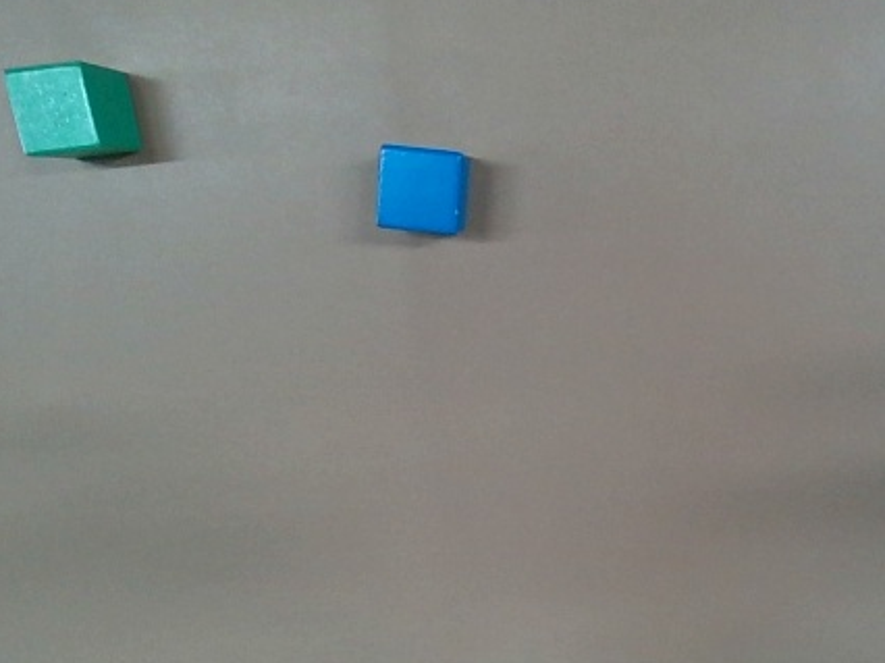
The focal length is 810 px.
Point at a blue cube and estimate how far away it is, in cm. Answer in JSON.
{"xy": [422, 188], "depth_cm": 48.7}
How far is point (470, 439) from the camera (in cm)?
57.6
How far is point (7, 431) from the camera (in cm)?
58.1
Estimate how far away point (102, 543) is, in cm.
60.2
